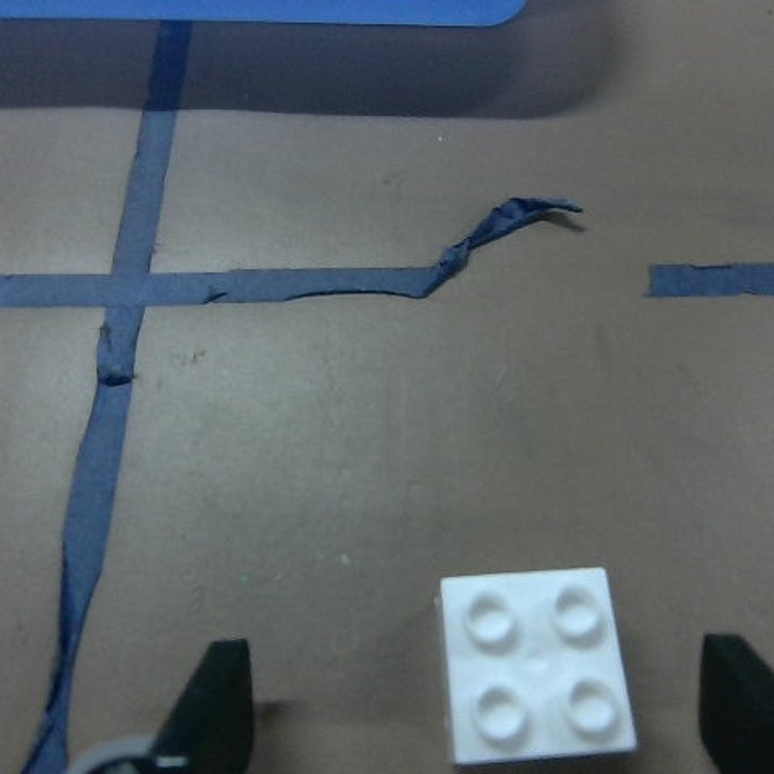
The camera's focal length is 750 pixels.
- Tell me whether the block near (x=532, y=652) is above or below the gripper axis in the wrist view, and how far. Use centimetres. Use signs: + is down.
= -1.3
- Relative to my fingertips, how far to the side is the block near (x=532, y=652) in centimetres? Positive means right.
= 0.9
